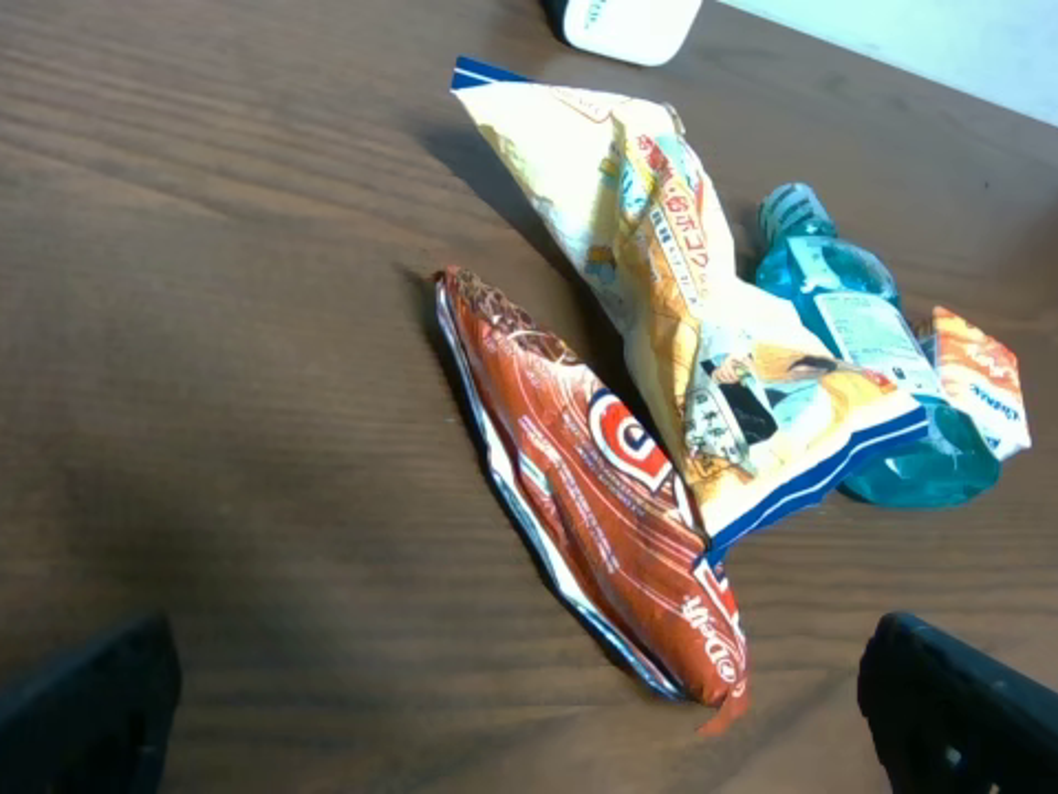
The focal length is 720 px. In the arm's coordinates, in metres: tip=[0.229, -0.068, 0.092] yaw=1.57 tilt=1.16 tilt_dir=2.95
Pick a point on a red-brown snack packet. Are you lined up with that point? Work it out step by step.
Red-brown snack packet: at (600, 486)
Going straight down, the gripper lands at: (338, 784)
Gap right in the image: about 0.062 m
Gap up in the image: about 0.083 m
Image right, in the arm's axes = (cos(yaw), sin(yaw)) = (cos(1.57), sin(1.57)) = (0.001, 1.000)
Image up, in the arm's axes = (-sin(yaw), cos(yaw)) = (-1.000, 0.001)
Move = gap right * image right + gap up * image up = 0.062 * (0.001, 1.000) + 0.083 * (-1.000, 0.001) = (-0.083, 0.062) m
Target = tip + move = (0.229, -0.068) + (-0.083, 0.062) = (0.146, -0.006) m
Length of the move = sqrt((-0.083)^2 + 0.062^2) = 0.104 m
Lined up (within 0.02 m)? 0.104 >= 0.02, so no
